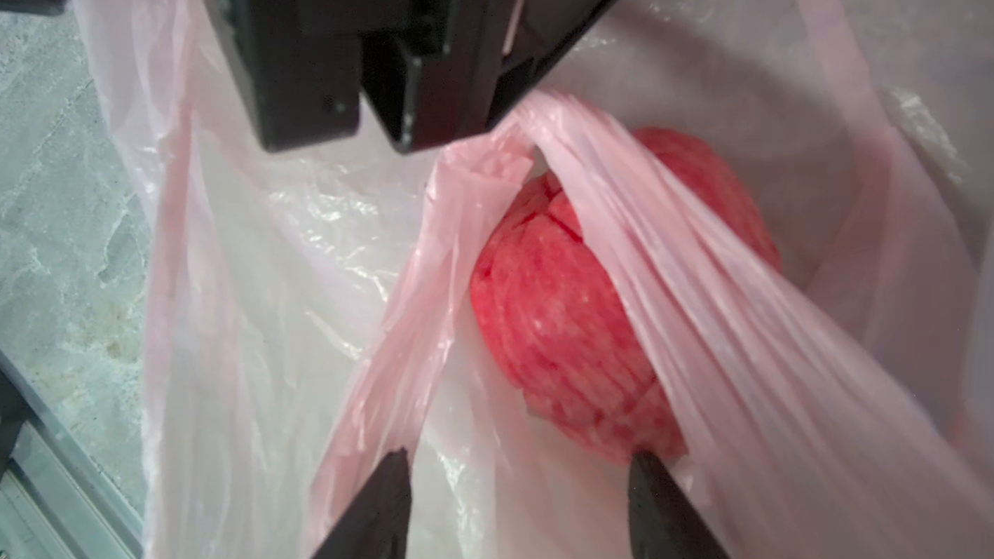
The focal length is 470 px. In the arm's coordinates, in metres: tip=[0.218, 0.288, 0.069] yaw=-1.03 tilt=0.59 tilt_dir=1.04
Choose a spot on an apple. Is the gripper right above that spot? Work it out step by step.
Apple: pixel (562, 315)
Where the gripper would land: (564, 435)
Error right in the picture ≈ 0.001 m
Error up in the picture ≈ 0.029 m
Picture right, in the arm's axes = (cos(yaw), sin(yaw)) = (cos(-1.03), sin(-1.03)) = (0.515, -0.857)
Picture up, in the arm's axes = (-sin(yaw), cos(yaw)) = (0.857, 0.515)
Move = error right · picture right + error up · picture up = 0.001 · (0.515, -0.857) + 0.029 · (0.857, 0.515) = (0.025, 0.014) m
Target = tip + move = (0.218, 0.288) + (0.025, 0.014) = (0.243, 0.302) m
Distance to move = √(0.025² + 0.014²) = 0.029 m
Lined up (within 0.02 m)? 0.029 ≥ 0.02, so no
